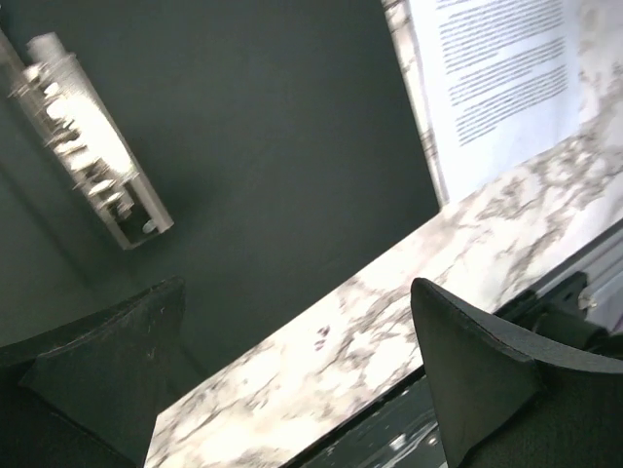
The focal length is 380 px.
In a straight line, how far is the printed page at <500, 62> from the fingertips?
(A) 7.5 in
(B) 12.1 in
B
